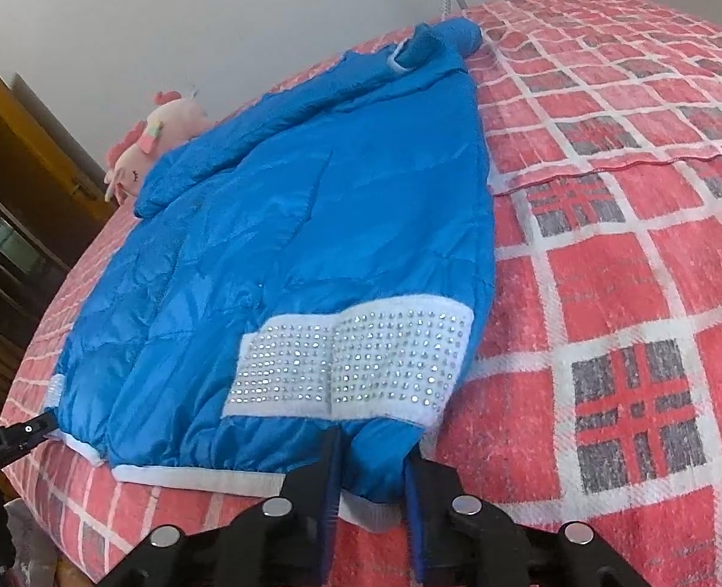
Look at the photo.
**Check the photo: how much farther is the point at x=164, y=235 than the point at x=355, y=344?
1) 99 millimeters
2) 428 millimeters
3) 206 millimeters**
3

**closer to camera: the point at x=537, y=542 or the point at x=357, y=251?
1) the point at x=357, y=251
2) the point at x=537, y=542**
2

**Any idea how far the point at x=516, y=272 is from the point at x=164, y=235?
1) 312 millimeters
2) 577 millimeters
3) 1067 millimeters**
1

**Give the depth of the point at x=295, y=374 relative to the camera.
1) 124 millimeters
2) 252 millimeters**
1

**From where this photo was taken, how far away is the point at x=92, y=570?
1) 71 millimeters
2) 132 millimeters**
2

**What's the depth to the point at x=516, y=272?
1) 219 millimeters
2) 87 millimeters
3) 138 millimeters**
3

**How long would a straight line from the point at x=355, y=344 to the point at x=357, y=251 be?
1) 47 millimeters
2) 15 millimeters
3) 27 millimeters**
1

